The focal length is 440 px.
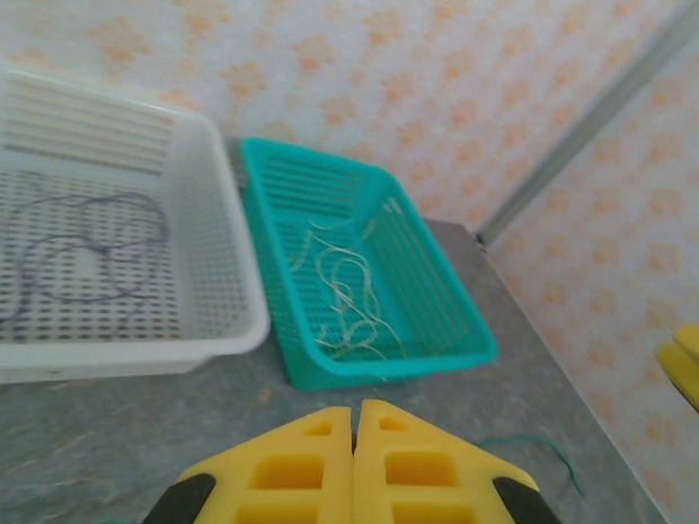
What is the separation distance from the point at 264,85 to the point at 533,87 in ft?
1.486

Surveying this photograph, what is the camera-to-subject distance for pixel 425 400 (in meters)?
0.559

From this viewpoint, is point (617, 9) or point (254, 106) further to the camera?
point (617, 9)

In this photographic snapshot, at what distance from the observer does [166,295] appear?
467 mm

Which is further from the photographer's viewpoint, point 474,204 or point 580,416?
point 474,204

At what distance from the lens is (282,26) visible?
1.704 ft

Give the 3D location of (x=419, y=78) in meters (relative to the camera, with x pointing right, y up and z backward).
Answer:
(0.102, 0.267, -0.643)

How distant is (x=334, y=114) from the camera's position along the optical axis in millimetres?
639

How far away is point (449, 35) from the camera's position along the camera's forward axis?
0.606 meters

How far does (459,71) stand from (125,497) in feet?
2.158

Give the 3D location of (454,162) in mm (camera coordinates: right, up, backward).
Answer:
(192, 181, -810)

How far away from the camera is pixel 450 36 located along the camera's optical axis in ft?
1.995

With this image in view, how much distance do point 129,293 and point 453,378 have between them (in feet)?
1.392

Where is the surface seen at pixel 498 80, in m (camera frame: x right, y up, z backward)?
(0.236, 0.287, -0.698)

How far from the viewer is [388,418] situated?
0.084 metres

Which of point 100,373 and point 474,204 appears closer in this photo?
point 100,373

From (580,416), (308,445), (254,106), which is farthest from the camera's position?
(580,416)

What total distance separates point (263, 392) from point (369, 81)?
17.15 inches

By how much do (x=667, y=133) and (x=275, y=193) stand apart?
0.658 m

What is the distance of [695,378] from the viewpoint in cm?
38.0

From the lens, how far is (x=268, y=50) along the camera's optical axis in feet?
1.759

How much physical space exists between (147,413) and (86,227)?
0.725ft

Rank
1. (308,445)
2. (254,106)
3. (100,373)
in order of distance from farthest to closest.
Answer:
(254,106) > (100,373) > (308,445)
